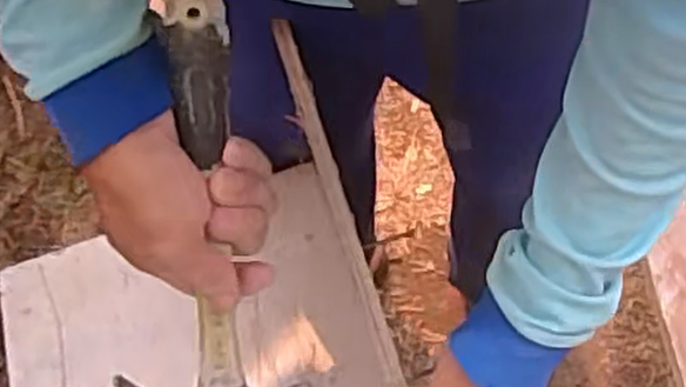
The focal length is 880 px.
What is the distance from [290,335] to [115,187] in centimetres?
37.9

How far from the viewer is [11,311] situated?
2.777 ft

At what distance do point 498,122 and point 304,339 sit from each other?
0.262m

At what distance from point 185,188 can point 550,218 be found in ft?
0.603

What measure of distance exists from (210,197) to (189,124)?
4.0 cm

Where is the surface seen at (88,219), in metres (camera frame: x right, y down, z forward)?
(-0.382, 0.037, 1.435)

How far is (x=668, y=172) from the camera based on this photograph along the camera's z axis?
0.390m

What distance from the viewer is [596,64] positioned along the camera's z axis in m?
0.401

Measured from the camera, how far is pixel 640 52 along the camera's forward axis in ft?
1.207

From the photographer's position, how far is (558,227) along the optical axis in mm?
429

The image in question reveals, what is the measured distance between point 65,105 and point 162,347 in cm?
42.4

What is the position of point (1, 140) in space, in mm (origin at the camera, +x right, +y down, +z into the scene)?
(-524, -86, 1478)

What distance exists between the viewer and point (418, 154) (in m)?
1.401

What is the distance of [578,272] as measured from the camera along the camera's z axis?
426 mm

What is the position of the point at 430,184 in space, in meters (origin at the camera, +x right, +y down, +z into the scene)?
(0.140, -0.015, 1.377)

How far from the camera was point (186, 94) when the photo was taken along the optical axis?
0.446 metres

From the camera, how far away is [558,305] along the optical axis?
0.435 metres

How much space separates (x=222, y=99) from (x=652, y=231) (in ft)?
0.744
